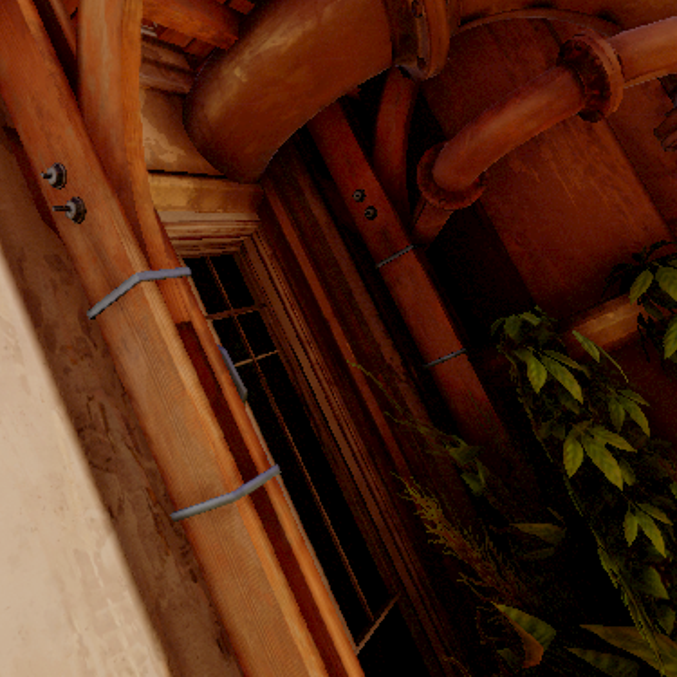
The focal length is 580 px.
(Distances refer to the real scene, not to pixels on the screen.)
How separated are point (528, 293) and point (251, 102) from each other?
1.56 m

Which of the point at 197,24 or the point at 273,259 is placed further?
the point at 273,259

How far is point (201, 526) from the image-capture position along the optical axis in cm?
143

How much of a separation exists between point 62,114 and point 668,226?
267cm

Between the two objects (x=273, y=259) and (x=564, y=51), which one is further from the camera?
(x=273, y=259)

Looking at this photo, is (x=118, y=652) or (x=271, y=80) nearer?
(x=118, y=652)

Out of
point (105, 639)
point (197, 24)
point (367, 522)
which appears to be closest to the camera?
point (105, 639)

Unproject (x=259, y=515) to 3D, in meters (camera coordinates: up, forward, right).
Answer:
(-0.45, 1.49, -0.21)

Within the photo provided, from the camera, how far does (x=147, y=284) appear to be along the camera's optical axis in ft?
4.61

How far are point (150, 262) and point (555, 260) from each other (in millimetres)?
2092

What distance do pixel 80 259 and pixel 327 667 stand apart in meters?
1.22

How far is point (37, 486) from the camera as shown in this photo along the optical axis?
3.88ft

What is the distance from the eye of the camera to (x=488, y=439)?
9.88 ft

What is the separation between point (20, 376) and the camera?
4.09ft

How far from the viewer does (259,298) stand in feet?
10.1

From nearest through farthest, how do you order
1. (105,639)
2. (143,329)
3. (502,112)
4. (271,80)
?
1. (105,639)
2. (143,329)
3. (502,112)
4. (271,80)

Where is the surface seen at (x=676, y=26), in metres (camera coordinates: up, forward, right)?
(0.91, 1.82, 0.96)

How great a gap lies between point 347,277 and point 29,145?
188 cm

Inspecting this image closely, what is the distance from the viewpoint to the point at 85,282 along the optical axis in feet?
4.86

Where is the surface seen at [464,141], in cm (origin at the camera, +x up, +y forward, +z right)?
(66, 198, 40)

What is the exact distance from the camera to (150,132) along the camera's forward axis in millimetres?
2457

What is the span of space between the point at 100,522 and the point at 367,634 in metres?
1.79

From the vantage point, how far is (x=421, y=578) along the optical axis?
2991 millimetres
